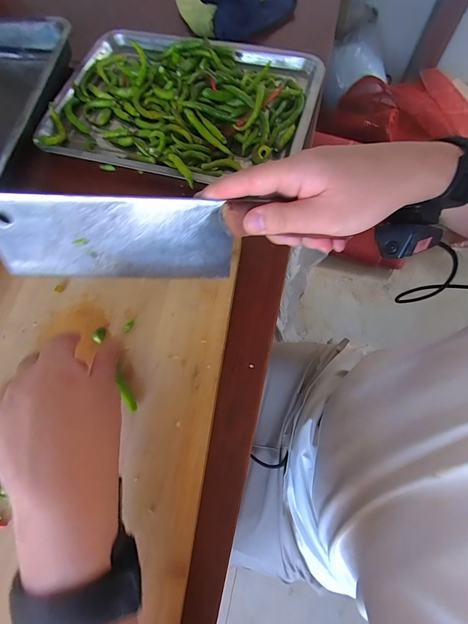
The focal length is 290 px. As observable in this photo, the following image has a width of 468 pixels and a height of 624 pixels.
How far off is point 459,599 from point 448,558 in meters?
0.02

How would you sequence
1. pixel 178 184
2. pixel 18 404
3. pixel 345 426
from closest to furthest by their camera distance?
pixel 18 404 → pixel 345 426 → pixel 178 184

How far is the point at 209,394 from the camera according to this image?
0.923 feet

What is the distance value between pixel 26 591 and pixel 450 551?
0.789 ft

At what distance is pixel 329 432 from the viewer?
0.37 meters

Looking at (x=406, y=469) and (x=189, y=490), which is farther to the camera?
(x=189, y=490)

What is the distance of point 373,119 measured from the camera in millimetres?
1110

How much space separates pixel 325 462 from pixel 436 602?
0.609 ft

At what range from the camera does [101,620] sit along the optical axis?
148 mm

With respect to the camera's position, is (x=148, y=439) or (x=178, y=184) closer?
(x=148, y=439)

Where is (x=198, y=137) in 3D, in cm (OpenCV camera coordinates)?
(-4.9, -23.9, 39.6)

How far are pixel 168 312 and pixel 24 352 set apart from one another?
0.16 meters

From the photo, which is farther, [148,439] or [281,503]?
[281,503]

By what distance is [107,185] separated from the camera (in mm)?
421

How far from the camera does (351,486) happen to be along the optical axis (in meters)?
0.29

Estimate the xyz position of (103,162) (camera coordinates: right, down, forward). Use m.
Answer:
(-0.182, -0.208, 0.401)

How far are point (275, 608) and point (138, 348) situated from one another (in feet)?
3.46

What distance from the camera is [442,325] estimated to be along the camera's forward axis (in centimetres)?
103.8

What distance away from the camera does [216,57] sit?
45.2cm

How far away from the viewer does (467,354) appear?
23.9 cm

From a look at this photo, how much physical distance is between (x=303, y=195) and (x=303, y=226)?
2.3 centimetres

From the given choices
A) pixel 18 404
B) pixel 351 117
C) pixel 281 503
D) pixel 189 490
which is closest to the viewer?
pixel 18 404

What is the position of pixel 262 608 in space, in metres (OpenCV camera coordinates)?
(0.085, 0.898, 0.874)
